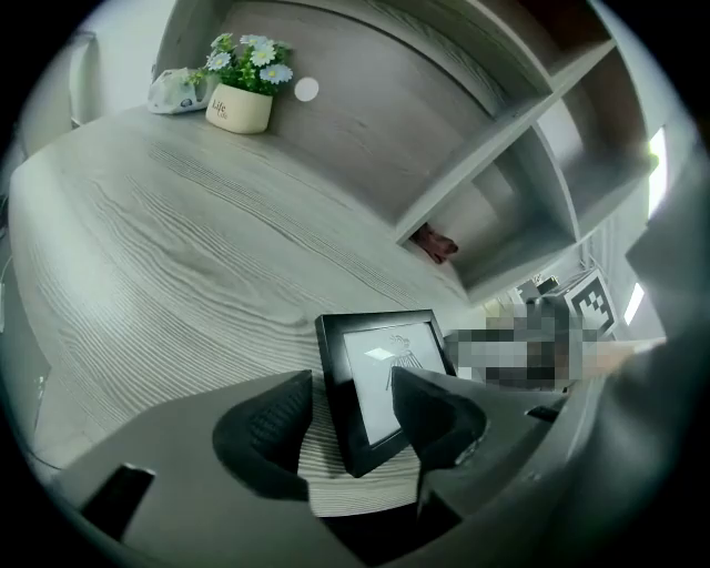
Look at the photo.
From where the picture was taken, point (274, 316) is about 4.4 inches away.
Measured point to point, point (314, 243) and point (229, 261) are 3.3 inches apart.
The range from the camera to point (314, 243) is 6.7 inches.
Looking at point (381, 407) and point (478, 170), the camera sits closer to point (381, 407).
Relative to the camera, point (229, 261) sits at a depth of 4.3 inches.
Point (326, 365) is at a depth of 4.2 inches.
The depth of point (361, 378) is 4.3 inches.
